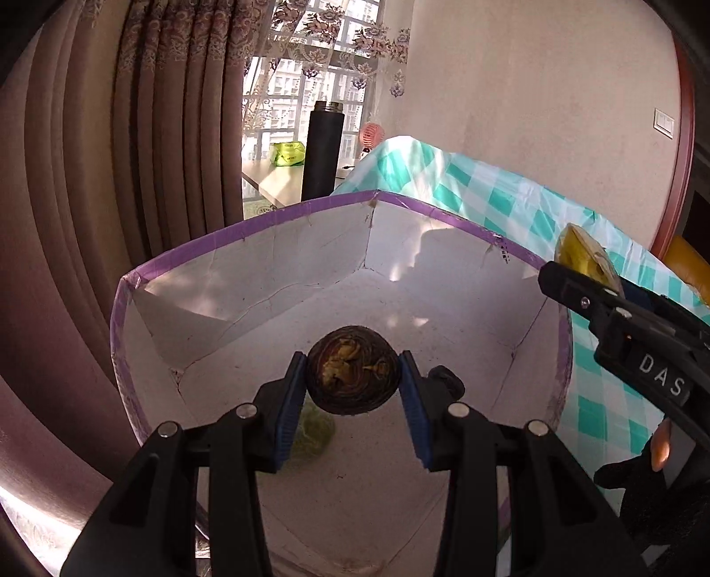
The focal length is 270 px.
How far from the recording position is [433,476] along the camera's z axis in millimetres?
173

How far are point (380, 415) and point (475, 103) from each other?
1.065 meters

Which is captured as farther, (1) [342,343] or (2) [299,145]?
(2) [299,145]

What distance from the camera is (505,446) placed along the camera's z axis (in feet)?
0.204

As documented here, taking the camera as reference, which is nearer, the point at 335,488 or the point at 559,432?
the point at 335,488

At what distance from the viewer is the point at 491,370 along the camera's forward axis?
26.4 centimetres

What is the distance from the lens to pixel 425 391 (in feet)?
0.283

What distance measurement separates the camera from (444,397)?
0.084 m

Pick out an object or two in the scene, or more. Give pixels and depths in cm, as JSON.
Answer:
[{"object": "purple-edged box", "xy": [249, 311], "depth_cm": 26.7}]

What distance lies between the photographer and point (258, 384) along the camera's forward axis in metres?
0.227

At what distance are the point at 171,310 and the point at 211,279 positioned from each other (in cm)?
4.5

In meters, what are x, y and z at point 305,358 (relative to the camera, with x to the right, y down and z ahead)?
(-0.021, 0.029, 0.114)

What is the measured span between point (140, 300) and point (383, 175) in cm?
33.6

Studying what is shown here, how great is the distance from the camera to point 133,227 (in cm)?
54.1

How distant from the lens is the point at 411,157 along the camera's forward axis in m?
0.387

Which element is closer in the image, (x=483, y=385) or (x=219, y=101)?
(x=483, y=385)

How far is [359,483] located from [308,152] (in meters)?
0.519

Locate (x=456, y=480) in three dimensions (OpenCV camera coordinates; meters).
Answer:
(0.024, 0.044, 0.050)
